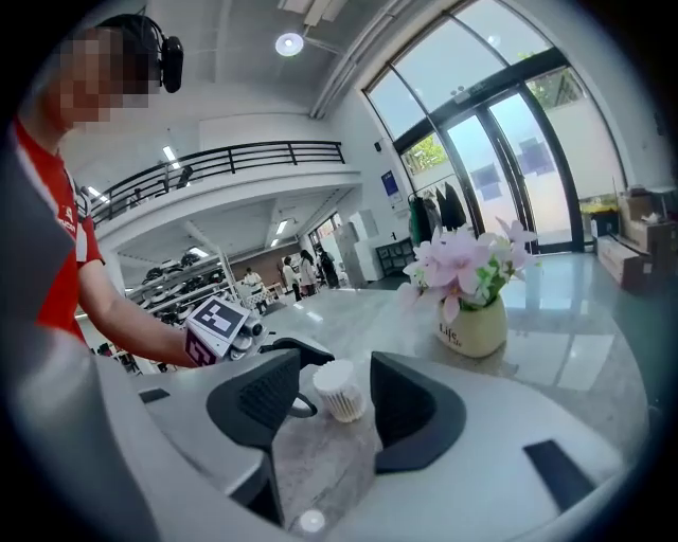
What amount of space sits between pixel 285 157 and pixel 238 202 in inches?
50.31

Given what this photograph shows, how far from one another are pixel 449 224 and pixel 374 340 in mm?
2426

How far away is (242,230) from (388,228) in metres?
3.619

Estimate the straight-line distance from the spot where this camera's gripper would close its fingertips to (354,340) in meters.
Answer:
0.279

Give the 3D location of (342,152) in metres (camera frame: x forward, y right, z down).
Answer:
(3.181, 0.067, -2.649)

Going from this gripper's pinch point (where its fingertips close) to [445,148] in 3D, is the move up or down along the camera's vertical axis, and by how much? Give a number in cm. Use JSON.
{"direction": "up", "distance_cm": 185.8}

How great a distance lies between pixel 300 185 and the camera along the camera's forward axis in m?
2.555

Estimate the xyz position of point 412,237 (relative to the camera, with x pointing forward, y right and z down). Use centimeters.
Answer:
(246.0, 120.0, -50.4)

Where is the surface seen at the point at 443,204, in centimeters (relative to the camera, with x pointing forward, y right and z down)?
(201.5, 152.9, -93.7)

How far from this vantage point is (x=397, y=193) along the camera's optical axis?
2.560m

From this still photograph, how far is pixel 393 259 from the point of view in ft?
9.854

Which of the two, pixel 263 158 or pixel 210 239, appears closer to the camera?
pixel 263 158

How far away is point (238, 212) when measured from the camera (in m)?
2.807

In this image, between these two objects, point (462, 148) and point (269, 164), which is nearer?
point (462, 148)

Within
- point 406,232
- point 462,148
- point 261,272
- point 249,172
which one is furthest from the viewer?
point 261,272

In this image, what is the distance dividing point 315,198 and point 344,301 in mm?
3664

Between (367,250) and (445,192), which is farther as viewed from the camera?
(367,250)

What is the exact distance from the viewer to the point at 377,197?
2.952m

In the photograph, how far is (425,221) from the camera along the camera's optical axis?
2.205 meters

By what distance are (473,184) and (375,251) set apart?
206.4 centimetres

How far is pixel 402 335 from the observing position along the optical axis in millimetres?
307

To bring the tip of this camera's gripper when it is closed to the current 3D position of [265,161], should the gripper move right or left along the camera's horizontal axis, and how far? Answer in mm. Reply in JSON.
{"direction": "left", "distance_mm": 1337}

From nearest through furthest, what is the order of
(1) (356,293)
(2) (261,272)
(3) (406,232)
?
(1) (356,293), (3) (406,232), (2) (261,272)

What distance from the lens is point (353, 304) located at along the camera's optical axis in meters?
0.595

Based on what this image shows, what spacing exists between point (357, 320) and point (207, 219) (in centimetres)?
343.7

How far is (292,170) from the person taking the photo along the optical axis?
2451mm

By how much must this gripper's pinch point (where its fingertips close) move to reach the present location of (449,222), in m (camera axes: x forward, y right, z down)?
(1.908, 1.619, -0.719)
